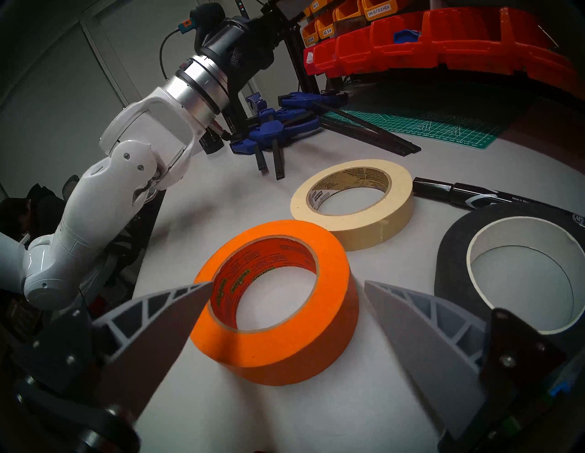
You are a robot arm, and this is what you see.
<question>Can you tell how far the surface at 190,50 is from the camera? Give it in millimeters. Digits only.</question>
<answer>1710</answer>
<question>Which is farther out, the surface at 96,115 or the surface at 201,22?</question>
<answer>surface at 96,115</answer>
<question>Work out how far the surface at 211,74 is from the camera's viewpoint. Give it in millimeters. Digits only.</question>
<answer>239</answer>
